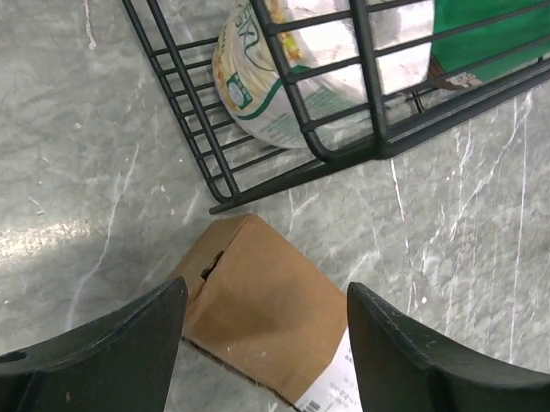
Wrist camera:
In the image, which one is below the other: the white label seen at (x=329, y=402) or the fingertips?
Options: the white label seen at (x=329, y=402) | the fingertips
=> the white label seen at (x=329, y=402)
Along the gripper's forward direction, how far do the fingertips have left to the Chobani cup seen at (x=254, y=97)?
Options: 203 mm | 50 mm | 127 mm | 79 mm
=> 127 mm
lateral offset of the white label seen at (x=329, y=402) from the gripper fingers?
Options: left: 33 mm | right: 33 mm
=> right: 33 mm
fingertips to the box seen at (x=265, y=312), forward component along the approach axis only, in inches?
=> 0.7 in
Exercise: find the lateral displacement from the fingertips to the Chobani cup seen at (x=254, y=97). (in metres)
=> left: 0.011 m
